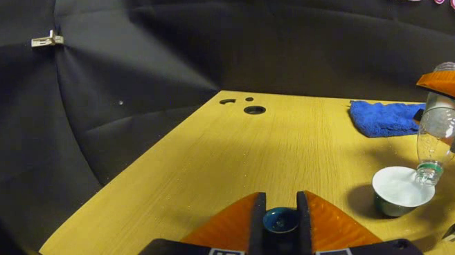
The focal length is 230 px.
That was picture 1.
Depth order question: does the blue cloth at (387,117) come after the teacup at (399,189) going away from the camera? yes
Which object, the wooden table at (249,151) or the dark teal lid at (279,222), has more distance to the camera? the wooden table
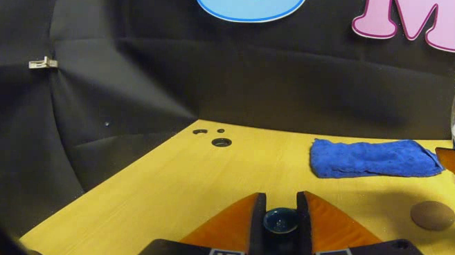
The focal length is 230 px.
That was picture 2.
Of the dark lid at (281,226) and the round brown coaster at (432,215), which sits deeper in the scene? the round brown coaster
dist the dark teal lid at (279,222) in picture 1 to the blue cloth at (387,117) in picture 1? 422 mm
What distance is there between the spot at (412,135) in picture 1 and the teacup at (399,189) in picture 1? 255 mm
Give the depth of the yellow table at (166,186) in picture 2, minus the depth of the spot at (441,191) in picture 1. 217 mm
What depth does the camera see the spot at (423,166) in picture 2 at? 353 mm
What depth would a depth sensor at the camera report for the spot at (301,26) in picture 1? 444 mm
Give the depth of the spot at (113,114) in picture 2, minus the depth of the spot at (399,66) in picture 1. 256 mm
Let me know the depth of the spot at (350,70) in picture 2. 455 mm
